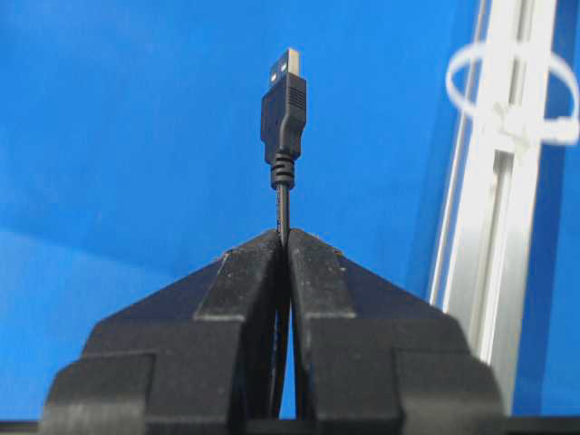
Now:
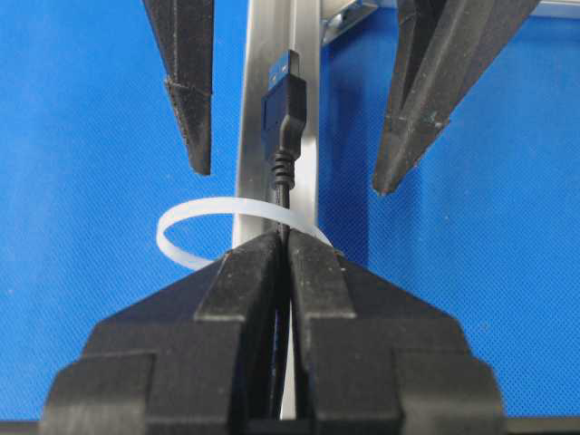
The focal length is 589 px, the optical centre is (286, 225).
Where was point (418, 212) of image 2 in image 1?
out of view
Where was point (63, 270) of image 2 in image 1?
[315, 107]
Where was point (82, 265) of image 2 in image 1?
[329, 106]
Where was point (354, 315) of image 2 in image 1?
on the gripper
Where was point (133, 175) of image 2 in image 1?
[376, 46]
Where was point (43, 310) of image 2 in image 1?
hidden
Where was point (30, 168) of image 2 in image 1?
[292, 25]
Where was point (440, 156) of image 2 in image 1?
out of view
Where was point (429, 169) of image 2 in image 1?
out of view
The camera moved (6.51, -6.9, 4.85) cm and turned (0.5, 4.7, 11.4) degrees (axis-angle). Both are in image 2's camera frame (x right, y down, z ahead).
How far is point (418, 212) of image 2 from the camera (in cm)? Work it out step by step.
In image 1: out of view, so can't triangulate
Depth by eye ≈ 24.1 cm
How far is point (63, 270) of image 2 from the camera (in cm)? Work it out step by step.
In image 1: (315, 107)
Lens distortion: small
With the camera's turn undone = (315, 107) rotated by (-0.5, -4.7, -11.4) degrees = (244, 114)
Parallax in x = 244 - 63 = 181 px
Pixels from centre = 244 - 286 = -42 px
Depth = (focal length · move right - pixels from centre · move ahead) / parallax = (589 · 6.51 - (-42) · 4.85) / 181 = (3834.39 - (-203.7)) / 181 = 4038.09 / 181 = 22.3 cm
